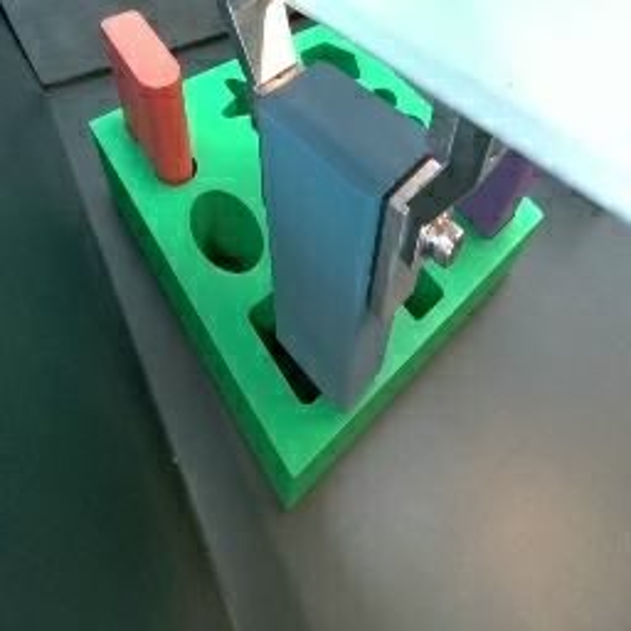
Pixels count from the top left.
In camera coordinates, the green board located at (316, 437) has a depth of 0.186 meters.
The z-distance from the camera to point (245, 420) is 0.213 meters.
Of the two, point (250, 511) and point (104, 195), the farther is point (104, 195).
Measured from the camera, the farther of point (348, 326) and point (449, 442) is point (449, 442).
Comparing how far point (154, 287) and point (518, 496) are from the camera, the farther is point (154, 287).
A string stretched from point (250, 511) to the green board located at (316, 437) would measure 0.061 meters.
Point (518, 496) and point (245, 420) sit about 0.171 meters from each other.
